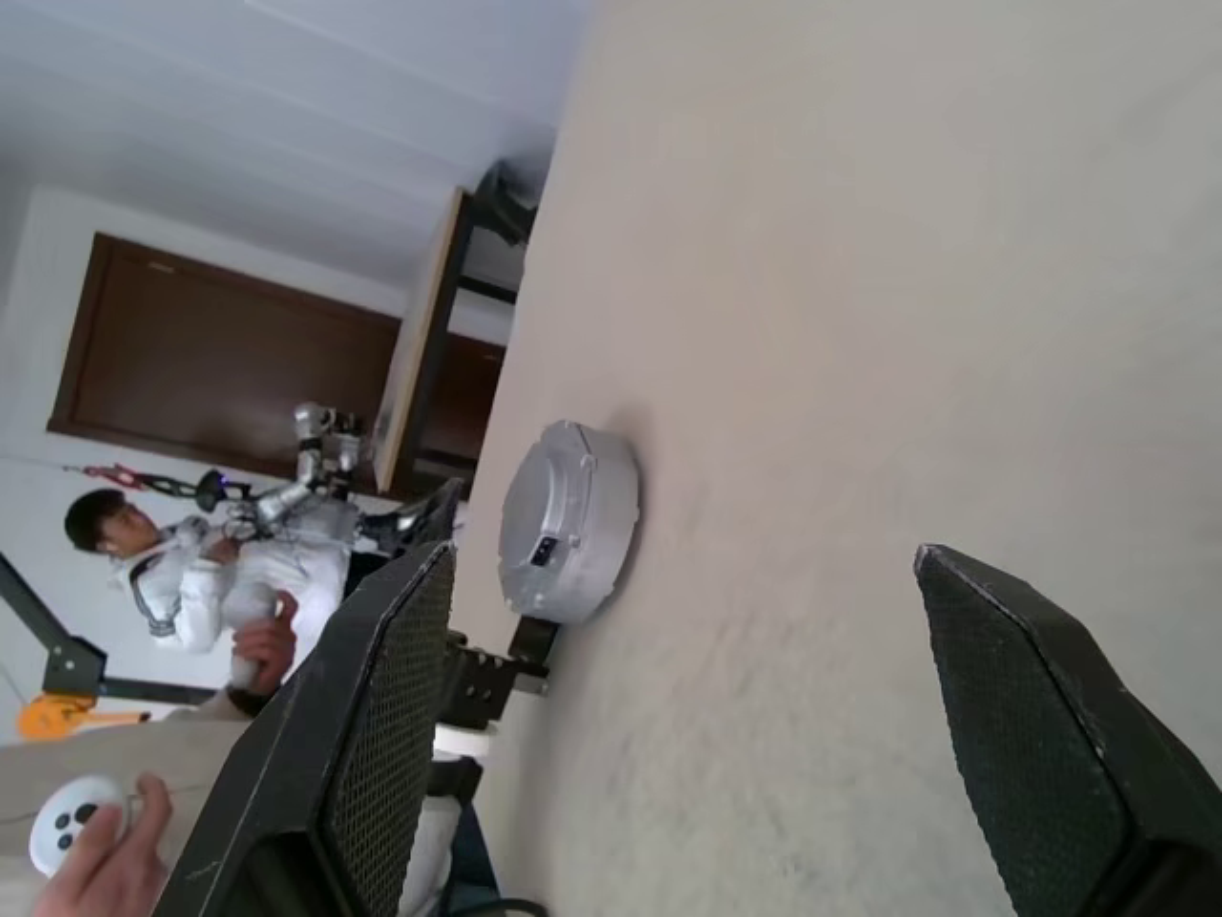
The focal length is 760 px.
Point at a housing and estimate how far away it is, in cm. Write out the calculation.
Pixel: (568, 520)
Edges: (539, 617), (595, 430)
Apparent span = √((595 − 539)² + (617 − 430)²) = 195 px
Physical span ≈ 9.0 cm
Depth = focal length × physical span / apparent span = 760 × 9.0 / 195 = 35.1 cm
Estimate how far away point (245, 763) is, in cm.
6.6
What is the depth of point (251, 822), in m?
0.060
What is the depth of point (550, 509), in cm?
33.6
